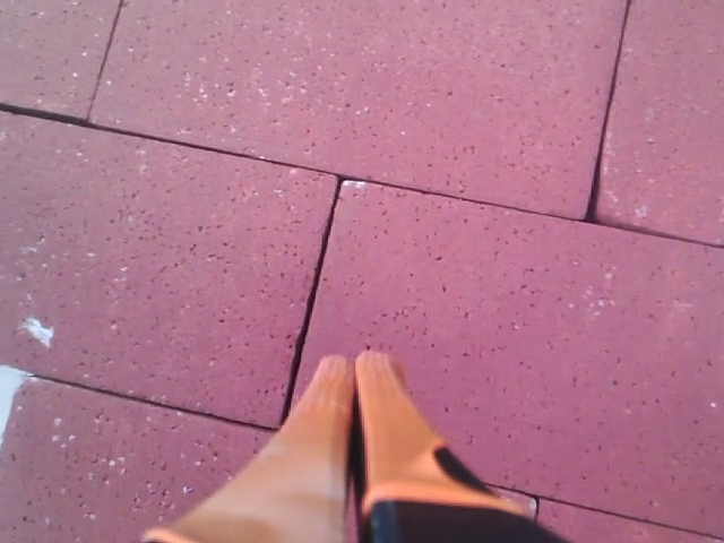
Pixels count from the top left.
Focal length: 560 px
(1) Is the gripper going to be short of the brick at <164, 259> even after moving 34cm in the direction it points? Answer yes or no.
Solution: no
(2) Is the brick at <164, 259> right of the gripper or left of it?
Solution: left
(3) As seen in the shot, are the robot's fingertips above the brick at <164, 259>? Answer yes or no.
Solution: no
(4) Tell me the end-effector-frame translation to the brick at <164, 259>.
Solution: left by 9.0cm / down by 2.6cm / forward by 14.5cm
